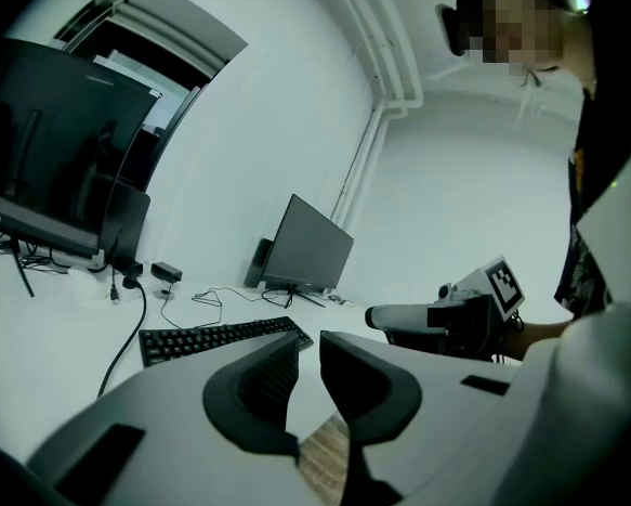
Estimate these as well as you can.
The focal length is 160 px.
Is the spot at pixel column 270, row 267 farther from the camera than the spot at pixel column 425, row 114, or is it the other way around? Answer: The spot at pixel column 425, row 114
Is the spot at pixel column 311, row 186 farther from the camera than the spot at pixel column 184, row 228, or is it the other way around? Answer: The spot at pixel column 311, row 186
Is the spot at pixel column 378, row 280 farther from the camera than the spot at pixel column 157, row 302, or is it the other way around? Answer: The spot at pixel column 378, row 280
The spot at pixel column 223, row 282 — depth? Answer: 720 mm
